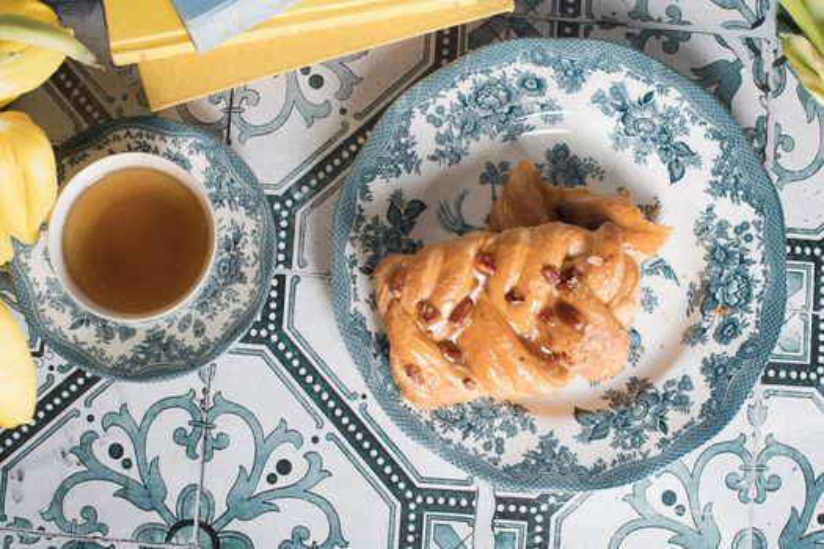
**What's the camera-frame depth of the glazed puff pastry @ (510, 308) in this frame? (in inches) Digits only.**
34.6

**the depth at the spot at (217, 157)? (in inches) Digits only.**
36.1

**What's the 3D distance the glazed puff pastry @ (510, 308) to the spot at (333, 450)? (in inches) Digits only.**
5.7

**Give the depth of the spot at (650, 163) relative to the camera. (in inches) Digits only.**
37.0

